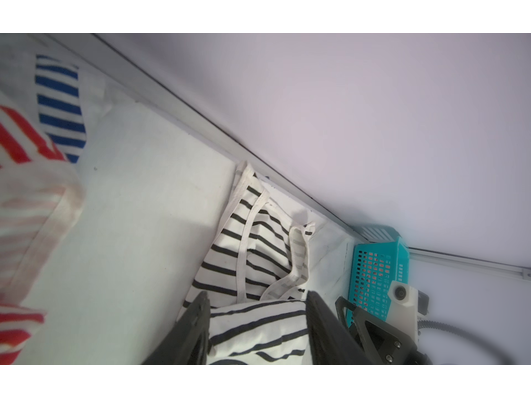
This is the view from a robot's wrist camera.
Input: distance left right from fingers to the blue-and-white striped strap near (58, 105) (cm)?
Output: left: 11.9
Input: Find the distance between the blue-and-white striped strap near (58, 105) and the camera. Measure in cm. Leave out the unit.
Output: 10.8
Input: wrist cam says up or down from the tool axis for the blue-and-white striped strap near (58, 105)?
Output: up
